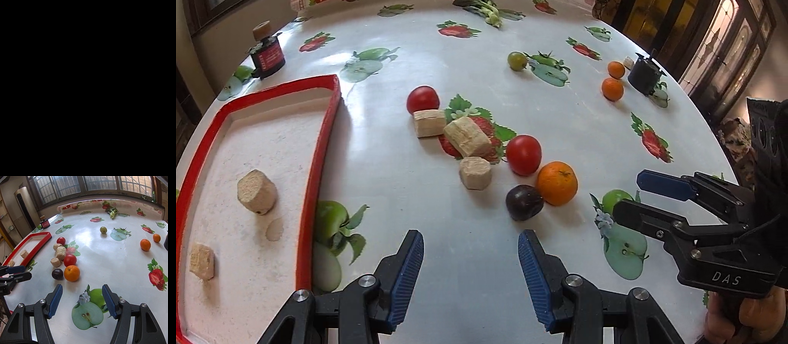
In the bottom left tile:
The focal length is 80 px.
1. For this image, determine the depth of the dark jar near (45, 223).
44.3 centimeters.
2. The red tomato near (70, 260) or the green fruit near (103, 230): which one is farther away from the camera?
The green fruit.
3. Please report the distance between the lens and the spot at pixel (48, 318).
5.6 centimeters.
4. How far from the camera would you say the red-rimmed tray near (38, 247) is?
27.9 centimeters.
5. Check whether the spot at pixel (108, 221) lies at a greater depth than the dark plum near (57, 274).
Yes.
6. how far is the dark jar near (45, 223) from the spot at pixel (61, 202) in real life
131.8 centimeters.
